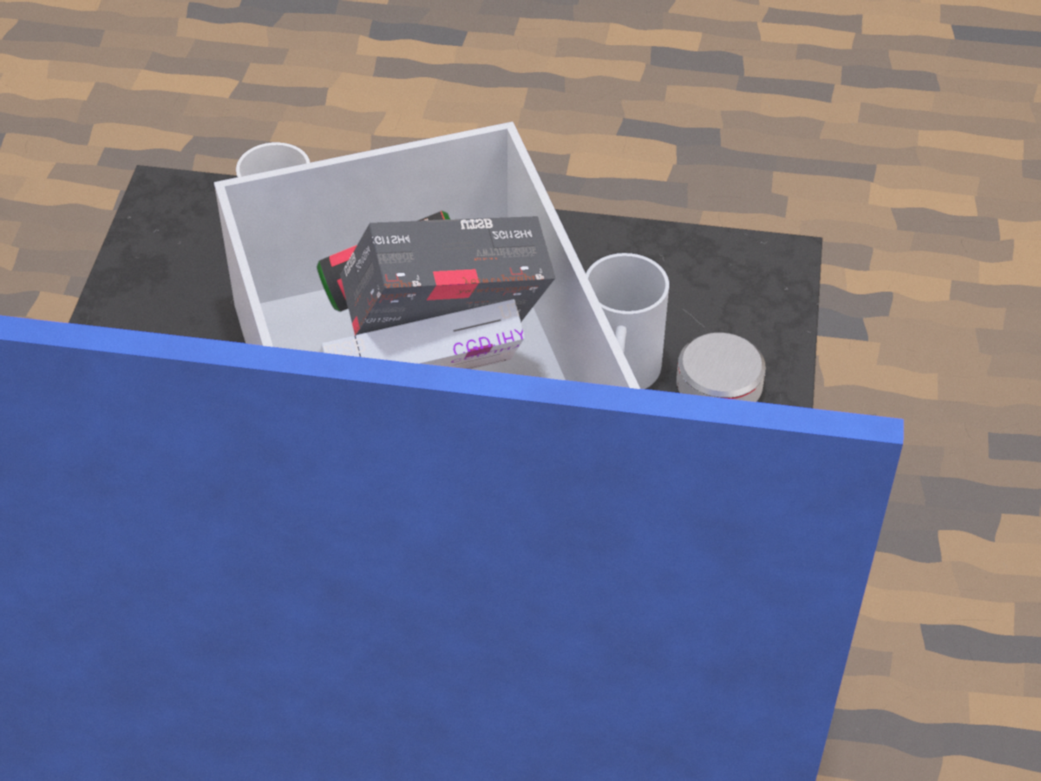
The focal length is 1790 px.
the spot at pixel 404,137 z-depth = 3.00 m
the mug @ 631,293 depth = 1.77 m
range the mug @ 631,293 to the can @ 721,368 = 0.12 m
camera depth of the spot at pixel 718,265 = 1.89 m
